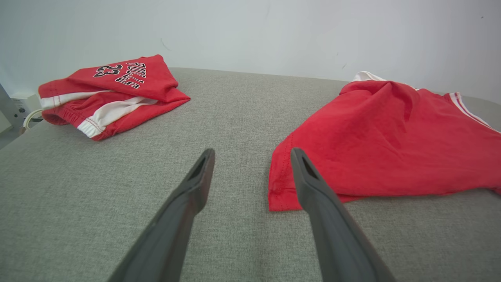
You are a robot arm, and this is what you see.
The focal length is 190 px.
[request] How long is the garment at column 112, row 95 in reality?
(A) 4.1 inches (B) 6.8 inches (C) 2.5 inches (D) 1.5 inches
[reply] B
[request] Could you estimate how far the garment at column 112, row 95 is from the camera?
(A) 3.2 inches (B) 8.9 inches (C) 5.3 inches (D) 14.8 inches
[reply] B
